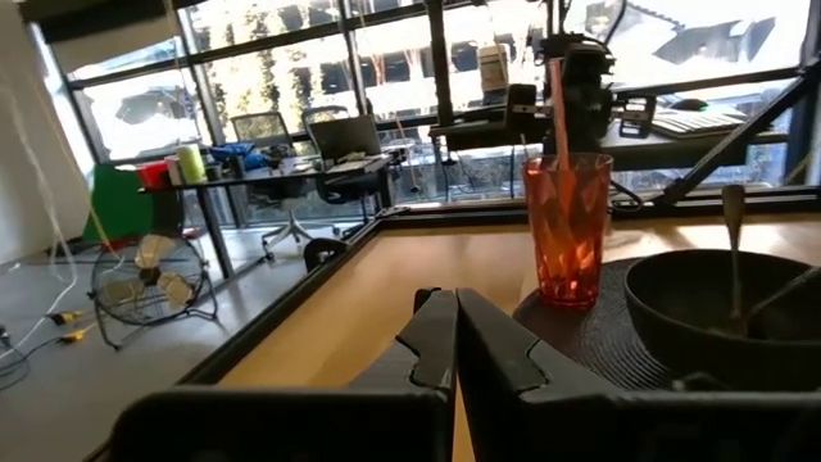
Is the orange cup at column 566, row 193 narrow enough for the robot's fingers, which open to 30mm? nope
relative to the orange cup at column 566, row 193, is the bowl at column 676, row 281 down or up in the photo down
